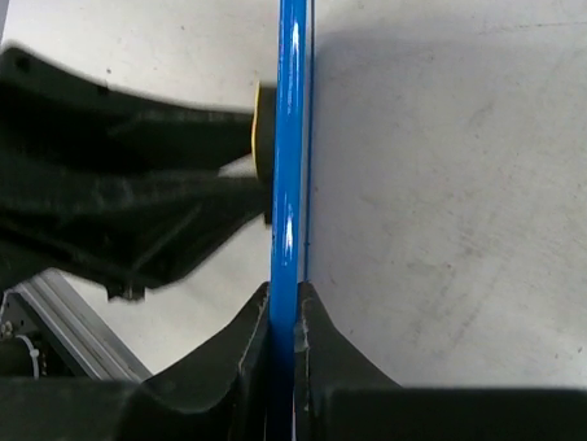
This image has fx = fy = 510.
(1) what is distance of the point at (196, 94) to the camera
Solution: 39.4 cm.
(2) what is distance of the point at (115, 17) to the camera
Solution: 46.8 cm.
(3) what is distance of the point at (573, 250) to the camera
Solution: 22.4 cm.
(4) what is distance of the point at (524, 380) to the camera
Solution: 23.5 cm.
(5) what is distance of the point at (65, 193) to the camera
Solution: 19.7 cm.
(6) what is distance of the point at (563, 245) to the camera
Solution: 22.7 cm.
